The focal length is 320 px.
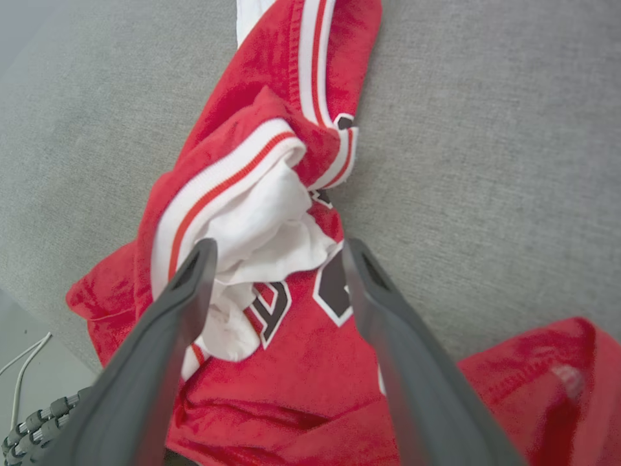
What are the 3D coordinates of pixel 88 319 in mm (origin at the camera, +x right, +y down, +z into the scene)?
(-146, 57, 191)

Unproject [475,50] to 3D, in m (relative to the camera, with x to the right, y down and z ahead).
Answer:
(0.095, -0.106, 0.189)

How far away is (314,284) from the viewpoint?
150mm

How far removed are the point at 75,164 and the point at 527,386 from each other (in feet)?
1.119

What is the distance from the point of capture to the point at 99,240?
0.741 ft

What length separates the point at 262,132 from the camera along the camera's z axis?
0.375 feet

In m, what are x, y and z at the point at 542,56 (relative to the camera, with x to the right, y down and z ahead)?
(0.125, -0.095, 0.177)

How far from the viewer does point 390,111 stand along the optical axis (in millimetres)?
188

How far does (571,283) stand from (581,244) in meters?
0.018

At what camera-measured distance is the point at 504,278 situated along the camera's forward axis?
147 millimetres

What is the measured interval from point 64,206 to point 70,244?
0.039 meters

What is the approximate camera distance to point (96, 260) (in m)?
0.222

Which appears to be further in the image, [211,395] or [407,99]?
[407,99]

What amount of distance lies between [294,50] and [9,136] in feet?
1.209

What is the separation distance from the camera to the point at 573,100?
0.540ft

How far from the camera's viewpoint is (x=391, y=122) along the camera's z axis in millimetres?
185

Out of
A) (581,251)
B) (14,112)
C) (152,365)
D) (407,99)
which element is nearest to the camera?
(152,365)

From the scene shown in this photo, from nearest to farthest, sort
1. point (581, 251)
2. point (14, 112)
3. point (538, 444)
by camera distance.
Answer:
1. point (538, 444)
2. point (581, 251)
3. point (14, 112)

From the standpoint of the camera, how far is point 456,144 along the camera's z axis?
17.1 centimetres

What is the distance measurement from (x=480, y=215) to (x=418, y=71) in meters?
0.097

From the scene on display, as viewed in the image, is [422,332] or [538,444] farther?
[538,444]

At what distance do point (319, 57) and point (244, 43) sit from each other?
0.133 ft
